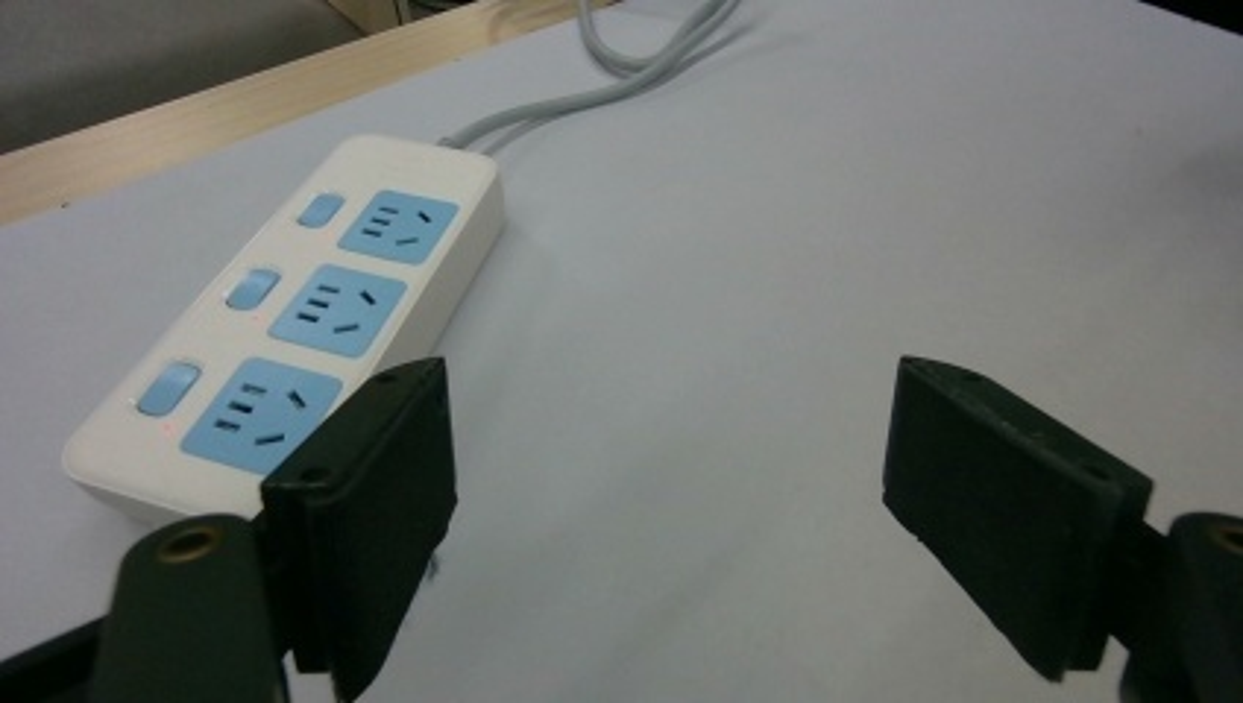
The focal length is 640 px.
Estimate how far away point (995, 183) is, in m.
0.313
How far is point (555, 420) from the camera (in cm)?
21.9
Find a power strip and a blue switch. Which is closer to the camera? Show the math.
Power strip: pixel (329, 303), depth ~ 20.9 cm
Blue switch: pixel (174, 382), depth ~ 18.9 cm
Comparison: 18.9 < 20.9
Closer to the camera: blue switch
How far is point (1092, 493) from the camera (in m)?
0.065
